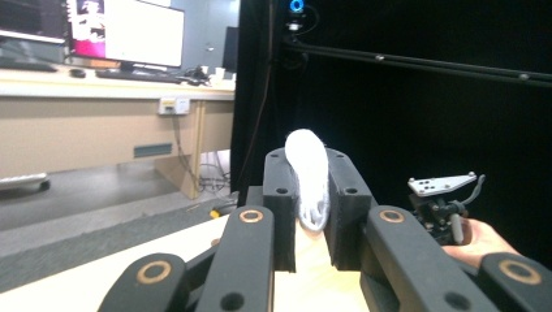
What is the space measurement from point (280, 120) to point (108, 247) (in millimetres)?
1060

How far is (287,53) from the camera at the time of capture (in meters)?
1.489

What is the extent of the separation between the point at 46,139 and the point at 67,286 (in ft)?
3.473

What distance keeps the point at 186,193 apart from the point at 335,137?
3.370 feet

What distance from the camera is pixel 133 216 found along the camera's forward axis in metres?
1.539

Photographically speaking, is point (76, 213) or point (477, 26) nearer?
point (477, 26)

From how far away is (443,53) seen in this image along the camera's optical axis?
104.9cm

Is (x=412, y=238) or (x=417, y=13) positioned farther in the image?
(x=417, y=13)

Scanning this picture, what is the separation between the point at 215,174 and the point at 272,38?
1.179 m

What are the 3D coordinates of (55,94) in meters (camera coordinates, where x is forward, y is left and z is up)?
(1.159, 0.911, 0.254)

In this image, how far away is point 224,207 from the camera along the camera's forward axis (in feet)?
5.888

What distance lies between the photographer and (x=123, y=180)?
6.206 feet

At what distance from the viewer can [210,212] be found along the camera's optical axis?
1714mm

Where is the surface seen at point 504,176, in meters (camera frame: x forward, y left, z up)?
(0.969, -0.797, -0.072)

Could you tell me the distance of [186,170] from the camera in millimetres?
1770

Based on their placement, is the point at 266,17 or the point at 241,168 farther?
the point at 241,168

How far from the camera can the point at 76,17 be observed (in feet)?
4.537

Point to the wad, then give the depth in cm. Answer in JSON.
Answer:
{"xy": [307, 176], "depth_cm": 9.4}
